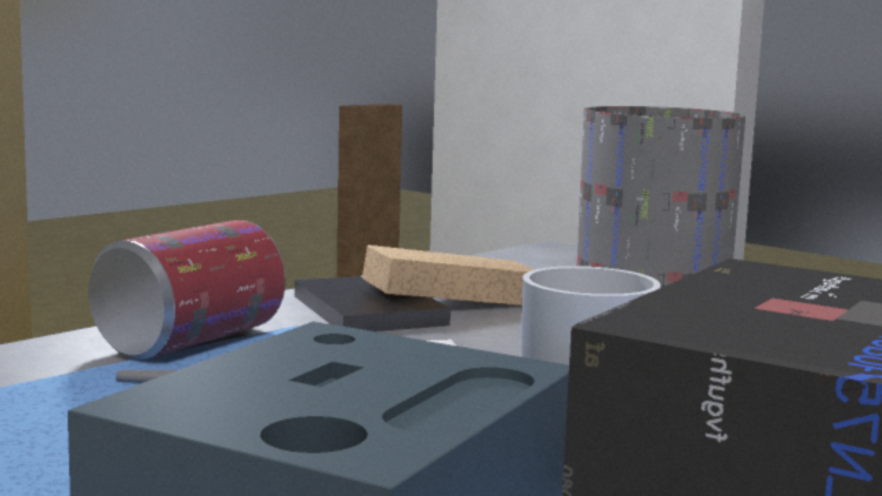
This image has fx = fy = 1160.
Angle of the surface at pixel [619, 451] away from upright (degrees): 0°
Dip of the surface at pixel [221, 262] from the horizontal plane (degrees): 56°
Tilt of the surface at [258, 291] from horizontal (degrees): 87°
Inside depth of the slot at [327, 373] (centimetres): 0.8 centimetres
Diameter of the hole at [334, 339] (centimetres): 2.0 centimetres
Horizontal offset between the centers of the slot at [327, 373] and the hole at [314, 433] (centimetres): 7.5 centimetres
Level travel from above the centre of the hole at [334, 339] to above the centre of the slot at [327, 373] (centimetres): 5.7 centimetres
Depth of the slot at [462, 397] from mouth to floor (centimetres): 0.5 centimetres
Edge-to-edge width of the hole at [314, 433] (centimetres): 4.0 centimetres
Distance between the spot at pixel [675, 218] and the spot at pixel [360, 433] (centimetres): 38.7 centimetres
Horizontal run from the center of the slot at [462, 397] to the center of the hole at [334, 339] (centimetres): 10.3 centimetres
